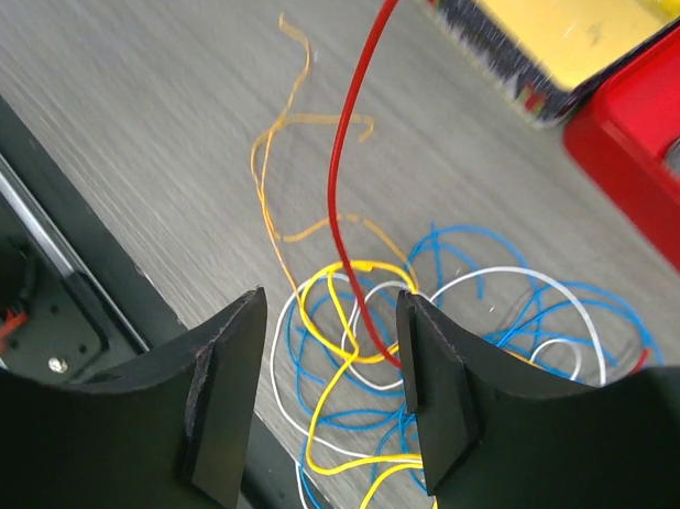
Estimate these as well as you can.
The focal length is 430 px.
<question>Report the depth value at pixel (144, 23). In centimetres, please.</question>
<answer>36.6 cm.</answer>
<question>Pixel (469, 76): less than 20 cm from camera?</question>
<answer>Nope.</answer>
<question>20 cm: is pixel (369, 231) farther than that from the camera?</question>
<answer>Yep.</answer>
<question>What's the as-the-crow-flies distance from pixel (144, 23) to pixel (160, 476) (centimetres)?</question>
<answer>40.4 cm.</answer>
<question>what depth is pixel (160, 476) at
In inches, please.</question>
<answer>2.7 in.</answer>
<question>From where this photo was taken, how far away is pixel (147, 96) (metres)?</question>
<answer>0.354 m.</answer>
